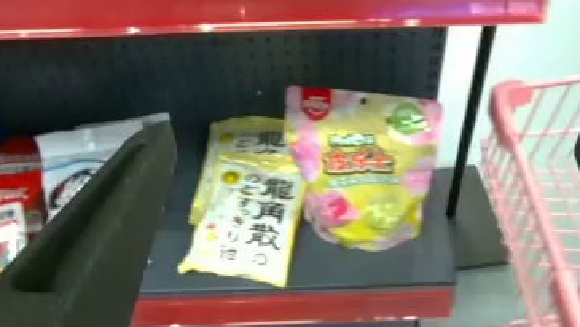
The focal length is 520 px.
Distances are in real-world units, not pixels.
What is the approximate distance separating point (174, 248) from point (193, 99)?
0.764ft

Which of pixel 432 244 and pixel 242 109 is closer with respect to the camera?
pixel 432 244

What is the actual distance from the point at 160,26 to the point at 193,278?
0.393m

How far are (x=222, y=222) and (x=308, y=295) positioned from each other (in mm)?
142

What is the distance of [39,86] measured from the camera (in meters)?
0.795

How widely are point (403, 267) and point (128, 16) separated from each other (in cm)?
44.7

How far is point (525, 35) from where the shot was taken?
6.102 feet

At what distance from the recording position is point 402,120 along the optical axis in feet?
1.807

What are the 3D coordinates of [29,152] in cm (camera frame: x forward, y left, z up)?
(81.2, 38.5, 1.7)

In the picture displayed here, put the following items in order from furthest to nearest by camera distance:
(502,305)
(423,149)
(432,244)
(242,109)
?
(502,305) > (242,109) > (432,244) > (423,149)

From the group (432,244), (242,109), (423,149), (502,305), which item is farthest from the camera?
(502,305)

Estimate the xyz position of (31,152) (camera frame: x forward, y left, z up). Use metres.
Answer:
(0.811, 0.383, 0.017)

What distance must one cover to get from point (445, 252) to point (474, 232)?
0.632 meters

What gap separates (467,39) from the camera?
1678 mm

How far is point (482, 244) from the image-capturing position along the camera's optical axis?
1207mm

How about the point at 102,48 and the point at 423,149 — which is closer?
the point at 423,149

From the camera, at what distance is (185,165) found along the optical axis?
774 mm

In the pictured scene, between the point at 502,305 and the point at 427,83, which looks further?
the point at 502,305

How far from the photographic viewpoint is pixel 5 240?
68.4 cm

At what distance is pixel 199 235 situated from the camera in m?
0.666

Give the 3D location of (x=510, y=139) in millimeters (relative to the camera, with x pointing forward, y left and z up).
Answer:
(480, -209, 23)

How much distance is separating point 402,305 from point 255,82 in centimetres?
37.2

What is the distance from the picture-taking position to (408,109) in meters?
0.549
